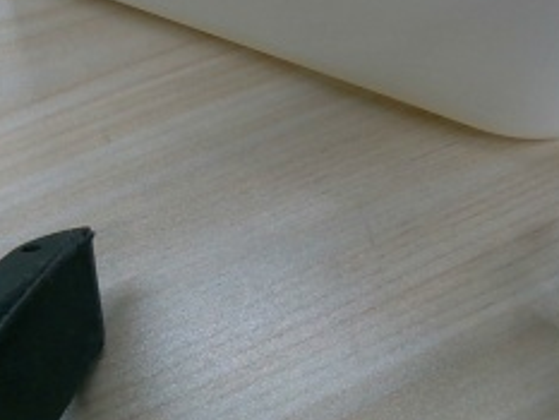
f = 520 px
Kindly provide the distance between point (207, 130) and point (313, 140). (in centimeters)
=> About 2.4cm apart.
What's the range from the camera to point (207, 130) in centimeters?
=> Depth: 12.1cm.
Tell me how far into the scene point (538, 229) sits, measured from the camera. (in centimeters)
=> 10.8cm, roughly.
